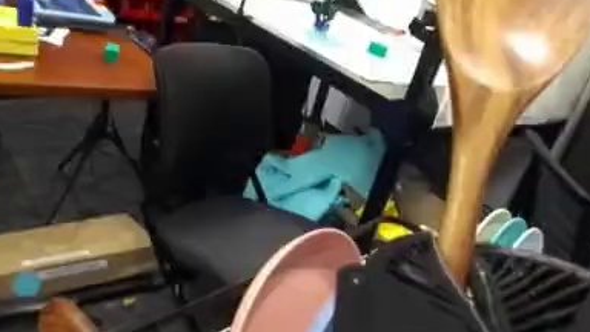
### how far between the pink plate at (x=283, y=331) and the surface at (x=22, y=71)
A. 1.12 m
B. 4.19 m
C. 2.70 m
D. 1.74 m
A

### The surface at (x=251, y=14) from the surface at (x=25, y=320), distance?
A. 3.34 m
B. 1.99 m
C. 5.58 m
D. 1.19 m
D

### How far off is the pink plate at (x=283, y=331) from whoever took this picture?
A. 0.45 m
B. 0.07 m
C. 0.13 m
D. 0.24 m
A

